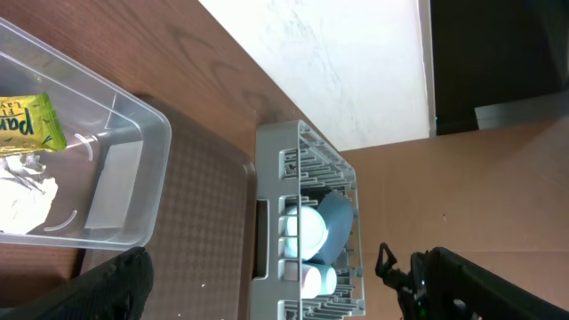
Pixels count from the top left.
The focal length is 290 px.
Determine whether the green-yellow wrapper at (x=30, y=127) or the brown tray at (x=202, y=241) is closer to the gripper's fingertip.
I'd say the green-yellow wrapper.
